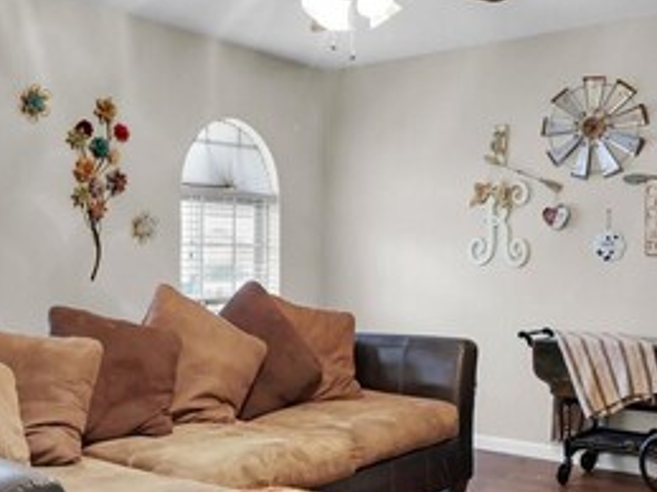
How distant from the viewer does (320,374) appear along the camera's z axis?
4.00 meters

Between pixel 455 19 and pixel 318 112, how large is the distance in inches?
55.9

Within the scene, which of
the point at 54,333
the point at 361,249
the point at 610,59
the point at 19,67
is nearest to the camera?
the point at 54,333

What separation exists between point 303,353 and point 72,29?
195 centimetres

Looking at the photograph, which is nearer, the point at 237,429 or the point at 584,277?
the point at 237,429

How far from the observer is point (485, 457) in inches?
197

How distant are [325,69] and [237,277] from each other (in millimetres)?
1549

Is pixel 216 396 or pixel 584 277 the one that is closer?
pixel 216 396

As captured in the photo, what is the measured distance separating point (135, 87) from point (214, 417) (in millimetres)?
1946

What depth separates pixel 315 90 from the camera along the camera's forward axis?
586cm

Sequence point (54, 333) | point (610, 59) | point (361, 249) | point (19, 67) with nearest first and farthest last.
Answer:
point (54, 333) → point (19, 67) → point (610, 59) → point (361, 249)

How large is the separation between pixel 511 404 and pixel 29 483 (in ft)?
13.1

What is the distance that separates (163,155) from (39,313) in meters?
1.15

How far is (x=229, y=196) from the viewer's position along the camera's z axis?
5.24 metres

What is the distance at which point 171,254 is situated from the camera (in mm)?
4736

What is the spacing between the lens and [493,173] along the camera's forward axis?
5215 mm

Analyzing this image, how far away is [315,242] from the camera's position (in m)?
5.87

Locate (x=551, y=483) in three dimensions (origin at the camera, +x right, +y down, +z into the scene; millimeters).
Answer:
(1108, 1196, 4465)

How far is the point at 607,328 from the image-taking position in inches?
191

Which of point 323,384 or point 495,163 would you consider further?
point 495,163

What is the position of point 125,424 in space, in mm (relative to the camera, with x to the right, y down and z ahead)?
(-741, 651, 3100)

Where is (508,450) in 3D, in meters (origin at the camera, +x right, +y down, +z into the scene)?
(1.02, 1.18, 5.11)

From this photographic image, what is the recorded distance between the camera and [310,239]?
5.82 m
